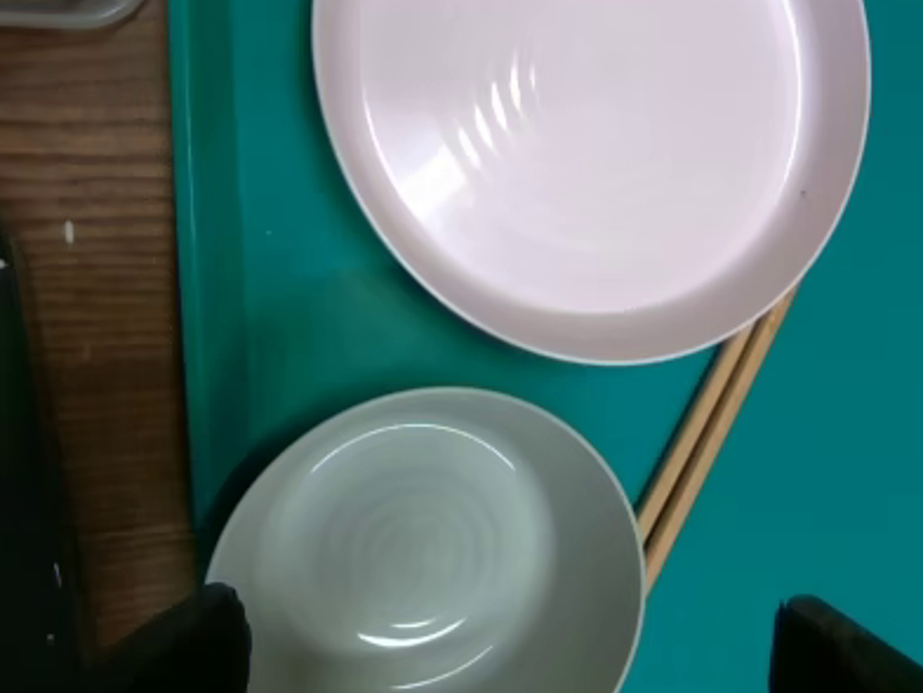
(1) If an object sitting exactly at the photo's centre swapped places with the teal tray at (853, 503), which way would that object move, right or left?
Solution: right
(2) Is the teal tray at (853, 503) closest to the left or right edge of the photo?
Solution: right
